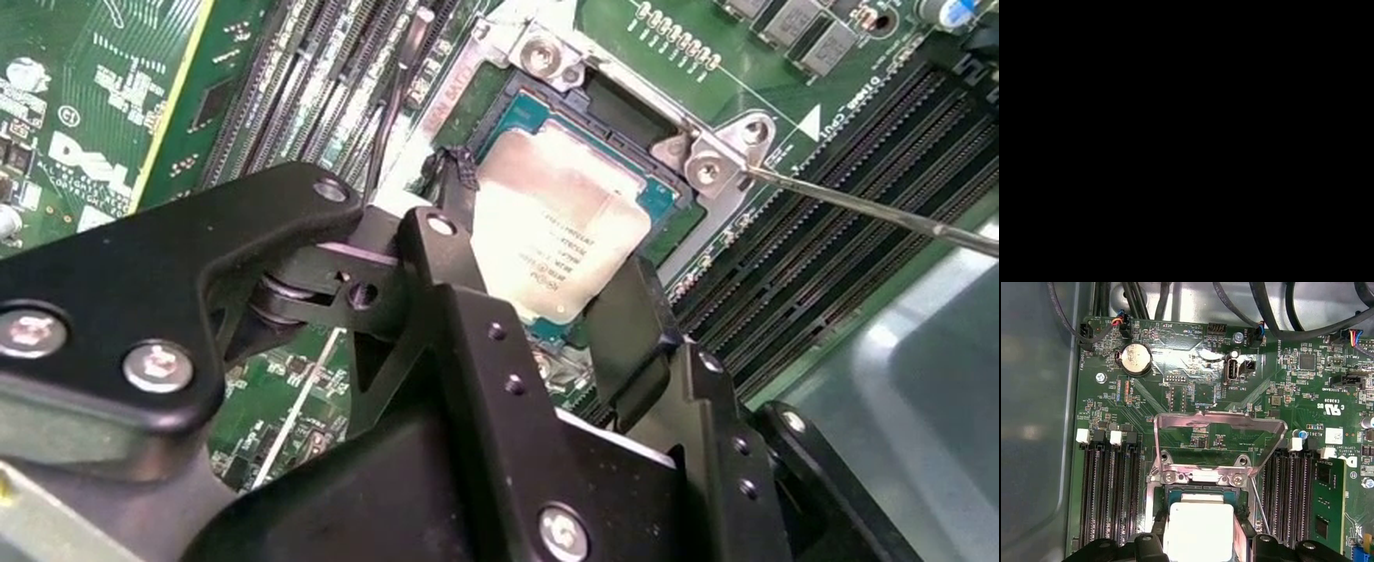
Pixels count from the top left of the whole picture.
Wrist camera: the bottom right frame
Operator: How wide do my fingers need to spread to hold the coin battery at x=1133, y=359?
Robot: 0.9 inches
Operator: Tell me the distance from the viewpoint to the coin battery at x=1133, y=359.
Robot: 6.2 inches
